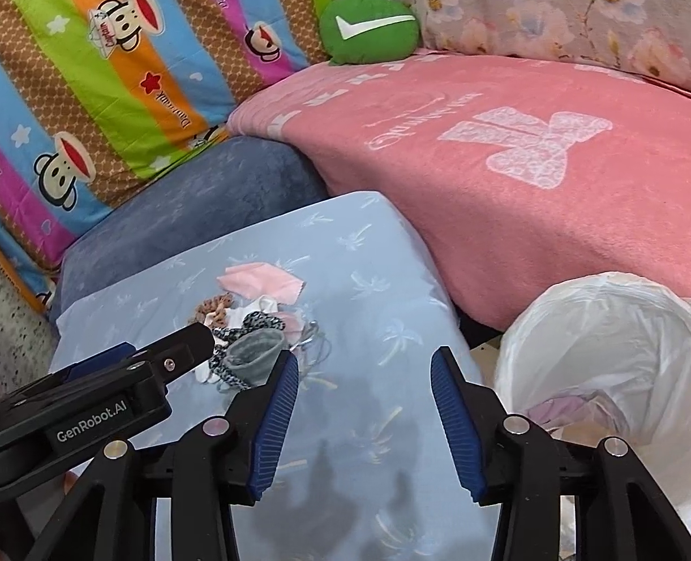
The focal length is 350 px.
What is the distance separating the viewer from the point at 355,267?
414 mm

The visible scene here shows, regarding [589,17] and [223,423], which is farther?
[589,17]

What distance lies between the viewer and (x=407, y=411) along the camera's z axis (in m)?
0.271

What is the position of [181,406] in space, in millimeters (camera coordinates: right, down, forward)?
(-179, 137, 334)

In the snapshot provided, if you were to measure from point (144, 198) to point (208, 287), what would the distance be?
0.641 m

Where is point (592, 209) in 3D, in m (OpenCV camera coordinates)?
(0.271, -0.078, 0.310)

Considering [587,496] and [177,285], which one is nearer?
[587,496]

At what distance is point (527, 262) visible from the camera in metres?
0.381

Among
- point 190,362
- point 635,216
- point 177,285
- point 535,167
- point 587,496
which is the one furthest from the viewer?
point 177,285

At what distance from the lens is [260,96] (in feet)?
3.275

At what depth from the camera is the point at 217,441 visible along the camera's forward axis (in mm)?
73

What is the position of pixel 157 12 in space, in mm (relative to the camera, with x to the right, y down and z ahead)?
(-545, -746, 658)

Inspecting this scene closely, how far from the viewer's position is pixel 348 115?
2.205 feet

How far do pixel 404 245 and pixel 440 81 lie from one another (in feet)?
1.772

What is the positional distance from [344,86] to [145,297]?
2.369 feet

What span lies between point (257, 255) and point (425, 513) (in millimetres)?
389

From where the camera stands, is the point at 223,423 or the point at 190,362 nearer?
the point at 223,423

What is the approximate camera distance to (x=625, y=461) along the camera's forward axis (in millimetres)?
55

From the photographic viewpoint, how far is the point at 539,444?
0.219 feet

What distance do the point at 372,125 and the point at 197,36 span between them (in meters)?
0.685

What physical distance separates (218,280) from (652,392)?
1.863 ft

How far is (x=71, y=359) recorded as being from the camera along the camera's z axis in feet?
1.505

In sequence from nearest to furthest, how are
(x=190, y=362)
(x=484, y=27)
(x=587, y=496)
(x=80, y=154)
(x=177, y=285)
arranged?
(x=587, y=496) → (x=190, y=362) → (x=177, y=285) → (x=80, y=154) → (x=484, y=27)
